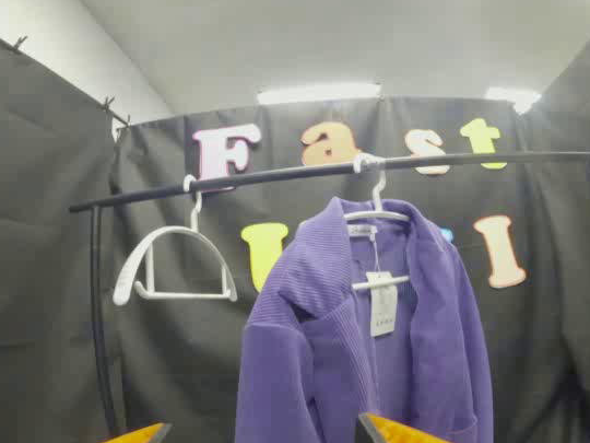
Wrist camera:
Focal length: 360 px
How far does the camera sit from the purple corduroy jacket at (341,374)?
approx. 12.8 inches

Estimate the true distance between the black rail at (341,168) and the purple corduroy jacket at (341,374).
approx. 12.3 inches

Less than 8 inches from the camera: is that where the point at (367,366) is? Write 1 for yes and 0 for no.
0

Give me the depth of the black rail at (341,168).
approx. 19.5 inches

Is the point at (47,92) farther from the camera than the point at (445,67)? Write 1 for yes and 0 for no.
0

Distance of the point at (170,69) from camera < 40 inches? Write 1 for yes and 0 for no.
0

Give the depth of the point at (446,377) relative to the camera.
approx. 15.5 inches

